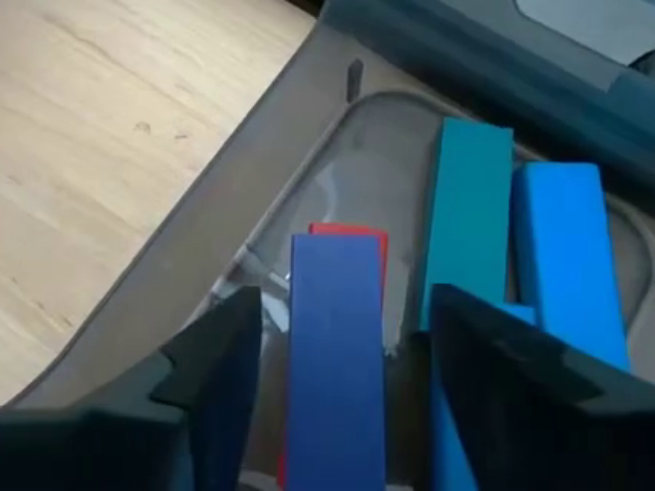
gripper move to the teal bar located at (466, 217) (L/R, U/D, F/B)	right: 4 cm, up: 0 cm, forward: 5 cm
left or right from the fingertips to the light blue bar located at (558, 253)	right
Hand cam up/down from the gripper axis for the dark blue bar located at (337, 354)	down
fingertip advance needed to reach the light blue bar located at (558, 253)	4 cm
